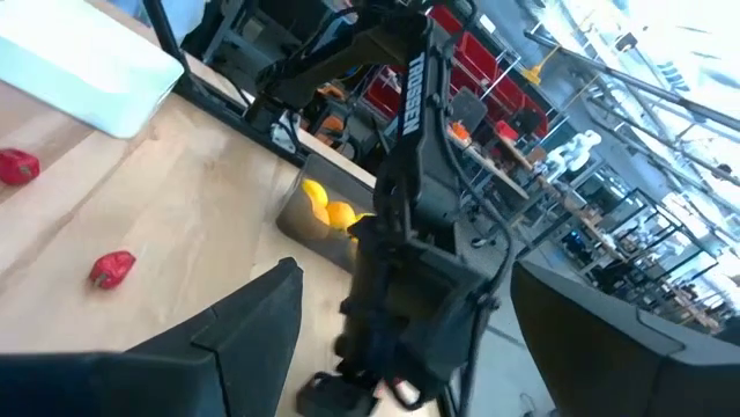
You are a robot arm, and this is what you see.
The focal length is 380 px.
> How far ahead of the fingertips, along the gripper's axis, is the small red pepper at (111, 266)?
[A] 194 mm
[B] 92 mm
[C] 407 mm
A
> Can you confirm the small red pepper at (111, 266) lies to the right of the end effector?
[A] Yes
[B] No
B
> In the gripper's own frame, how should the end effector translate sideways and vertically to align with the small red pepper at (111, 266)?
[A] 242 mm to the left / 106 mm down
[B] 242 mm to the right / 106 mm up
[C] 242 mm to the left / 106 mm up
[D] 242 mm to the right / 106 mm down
A
